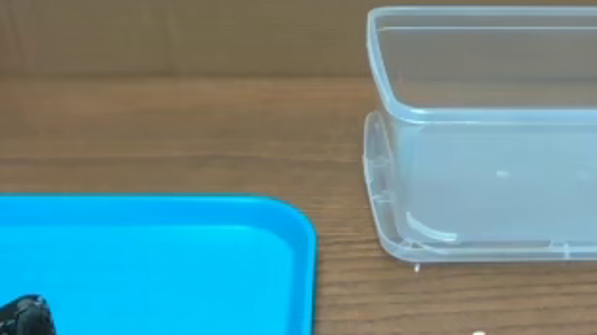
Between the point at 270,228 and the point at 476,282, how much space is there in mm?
134

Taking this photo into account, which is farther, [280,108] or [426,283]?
[280,108]

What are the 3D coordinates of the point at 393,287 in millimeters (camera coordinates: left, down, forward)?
(-57, 70, 371)

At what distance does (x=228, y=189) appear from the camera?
1.527 feet

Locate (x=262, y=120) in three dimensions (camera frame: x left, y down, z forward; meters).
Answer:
(0.030, -0.043, 0.556)

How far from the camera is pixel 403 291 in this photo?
0.368m

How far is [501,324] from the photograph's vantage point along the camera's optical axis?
0.343m

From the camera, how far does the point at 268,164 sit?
0.492 meters

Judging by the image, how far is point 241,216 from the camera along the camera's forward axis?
42.1 centimetres

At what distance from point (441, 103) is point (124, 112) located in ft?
0.926

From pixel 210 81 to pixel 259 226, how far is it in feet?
0.823

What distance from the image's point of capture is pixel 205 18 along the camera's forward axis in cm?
60.5

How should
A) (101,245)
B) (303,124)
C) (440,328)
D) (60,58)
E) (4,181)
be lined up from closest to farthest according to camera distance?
(440,328) → (101,245) → (4,181) → (303,124) → (60,58)

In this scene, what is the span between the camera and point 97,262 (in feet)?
1.307

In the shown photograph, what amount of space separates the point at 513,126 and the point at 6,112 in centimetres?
45.2

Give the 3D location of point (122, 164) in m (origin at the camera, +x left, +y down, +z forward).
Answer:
(0.135, -0.004, 0.499)

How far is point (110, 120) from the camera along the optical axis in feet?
1.849

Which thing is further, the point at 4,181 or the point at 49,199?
the point at 4,181

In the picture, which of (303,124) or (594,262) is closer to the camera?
(594,262)

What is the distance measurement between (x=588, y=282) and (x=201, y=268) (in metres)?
0.232

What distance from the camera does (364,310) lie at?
14.10 inches

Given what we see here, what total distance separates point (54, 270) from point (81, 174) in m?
0.114

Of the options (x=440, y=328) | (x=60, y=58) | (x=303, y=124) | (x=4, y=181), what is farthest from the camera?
(x=60, y=58)
